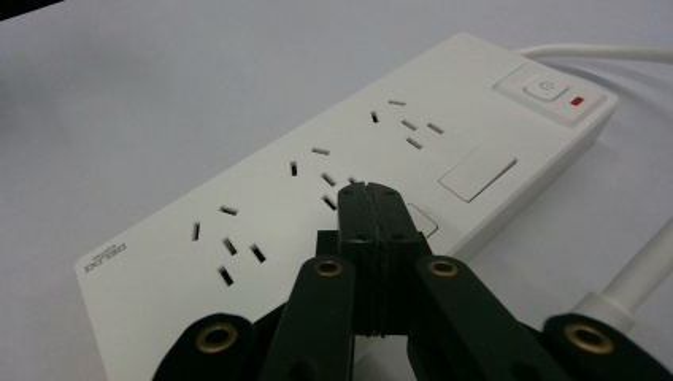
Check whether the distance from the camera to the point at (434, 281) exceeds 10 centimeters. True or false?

false

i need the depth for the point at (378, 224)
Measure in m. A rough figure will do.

0.08 meters

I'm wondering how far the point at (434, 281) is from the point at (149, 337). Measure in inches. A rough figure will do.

3 inches

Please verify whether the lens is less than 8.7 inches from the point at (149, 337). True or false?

true

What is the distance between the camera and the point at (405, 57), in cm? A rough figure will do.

22 centimeters

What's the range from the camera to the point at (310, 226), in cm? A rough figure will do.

12 centimeters

